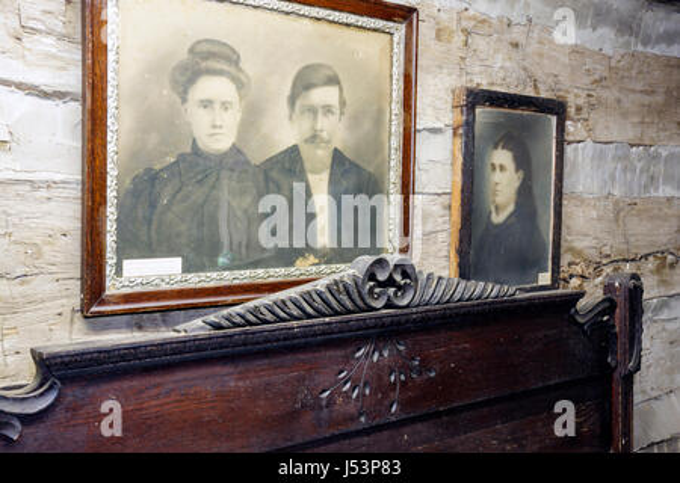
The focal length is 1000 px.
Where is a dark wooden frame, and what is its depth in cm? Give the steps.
Location: (467, 171)
Opposite edges: (469, 276), (499, 92)
Apparent span = √((499 − 469)² + (276 − 92)²) = 186 px
Physical span ≈ 33.8 cm
Depth = focal length × physical span ÷ apparent span = 1000 × 33.8 ÷ 186 = 181.7 cm
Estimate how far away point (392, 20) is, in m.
1.69
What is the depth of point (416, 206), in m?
1.77
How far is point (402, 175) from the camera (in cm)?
171.9
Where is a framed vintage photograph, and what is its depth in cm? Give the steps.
Location: (506, 187)
Opposite edges: (505, 92), (508, 284)
Apparent span = √((508 − 505)² + (284 − 92)²) = 192 px
Physical span ≈ 36.2 cm
Depth = focal length × physical span ÷ apparent span = 1000 × 36.2 ÷ 192 = 188.5 cm
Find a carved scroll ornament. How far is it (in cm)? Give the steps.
Location: (354, 295)
Opposite edges: (176, 328), (514, 289)
Apparent span = √((514 − 176)² + (328 − 289)²) = 340 px
Physical span ≈ 48.1 cm
Depth = focal length × physical span ÷ apparent span = 1000 × 48.1 ÷ 340 = 141.5 cm
